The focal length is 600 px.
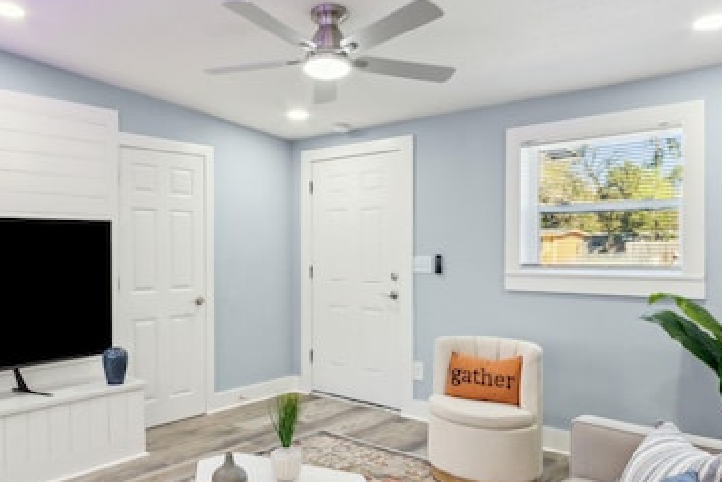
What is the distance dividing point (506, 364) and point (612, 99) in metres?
1.82

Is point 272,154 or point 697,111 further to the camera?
point 272,154

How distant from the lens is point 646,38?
3229 mm

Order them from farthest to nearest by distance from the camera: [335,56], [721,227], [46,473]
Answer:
[721,227]
[46,473]
[335,56]

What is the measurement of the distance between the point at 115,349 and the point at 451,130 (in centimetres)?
289

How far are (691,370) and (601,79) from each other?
180cm

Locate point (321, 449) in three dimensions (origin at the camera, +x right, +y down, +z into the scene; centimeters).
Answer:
(-27, 137, 389)

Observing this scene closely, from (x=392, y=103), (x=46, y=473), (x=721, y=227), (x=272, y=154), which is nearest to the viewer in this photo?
(x=46, y=473)

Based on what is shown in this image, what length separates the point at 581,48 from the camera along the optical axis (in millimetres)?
3346

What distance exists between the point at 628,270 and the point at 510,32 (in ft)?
5.83

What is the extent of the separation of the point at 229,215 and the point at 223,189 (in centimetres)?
22

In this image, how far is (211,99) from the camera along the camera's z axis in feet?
14.0

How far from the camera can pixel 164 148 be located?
14.2ft

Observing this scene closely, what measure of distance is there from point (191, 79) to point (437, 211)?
2079 millimetres

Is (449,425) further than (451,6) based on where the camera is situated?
Yes

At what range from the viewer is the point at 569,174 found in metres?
4.24

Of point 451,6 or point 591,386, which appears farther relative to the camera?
point 591,386

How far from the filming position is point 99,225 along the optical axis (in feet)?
11.9

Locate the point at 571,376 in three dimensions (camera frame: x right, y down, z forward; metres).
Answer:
(1.34, 0.89, 4.12)

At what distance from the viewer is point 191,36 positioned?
3.08m

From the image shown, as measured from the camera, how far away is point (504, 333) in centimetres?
439

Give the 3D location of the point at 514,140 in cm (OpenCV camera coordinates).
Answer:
(103, -69, 435)

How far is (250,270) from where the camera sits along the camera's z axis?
5123 mm
